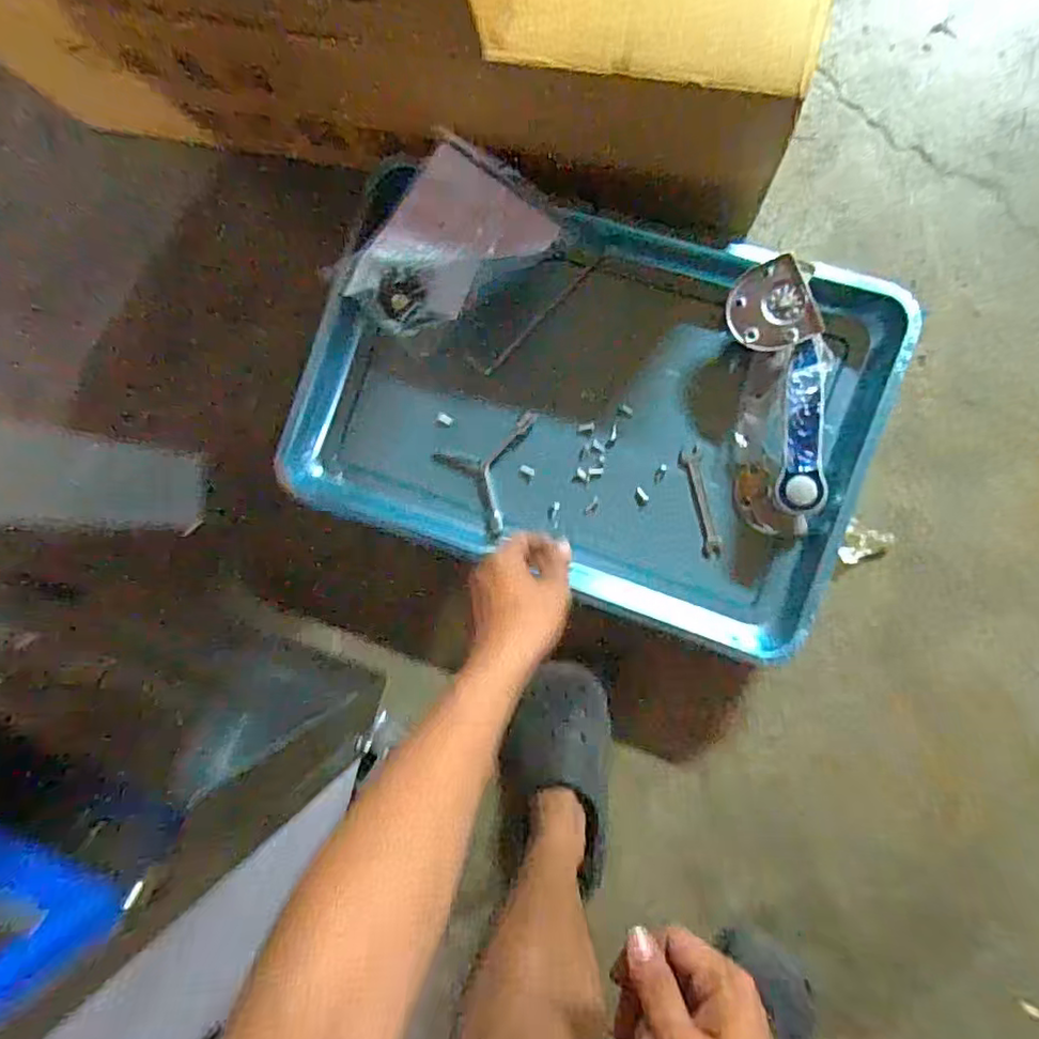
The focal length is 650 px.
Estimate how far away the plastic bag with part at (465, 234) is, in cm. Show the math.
Edges: (514, 171), (388, 330)
Real size across the line of sight ≈ 21.3 cm
Size in the image = √((514 − 388)² + (330 − 171)²) = 203 px
Depth = focal length × real size / size in the image = 650 × 21.3 / 203 = 68.2 cm
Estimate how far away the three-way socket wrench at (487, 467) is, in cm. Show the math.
Edges: (452, 469), (534, 412)
Real size across the line of sight ≈ 11.0 cm
Size in the image = √((534 − 452)² + (469 − 412)²) = 100 px
Depth = focal length × real size / size in the image = 650 × 11.0 / 100 = 71.5 cm
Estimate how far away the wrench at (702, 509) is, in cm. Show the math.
Edges: (687, 450), (713, 558)
Real size across the line of sight ≈ 11.8 cm
Size in the image = √((713 − 687)² + (558 − 450)²) = 111 px
Depth = focal length × real size / size in the image = 650 × 11.8 / 111 = 69.1 cm
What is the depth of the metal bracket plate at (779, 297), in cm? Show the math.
Edges: (726, 326), (811, 289)
Real size across the line of sight ≈ 8.9 cm
Size in the image = √((811 − 726)² + (326 − 289)²) = 93 px
Depth = focal length × real size / size in the image = 650 × 8.9 / 93 = 62.2 cm
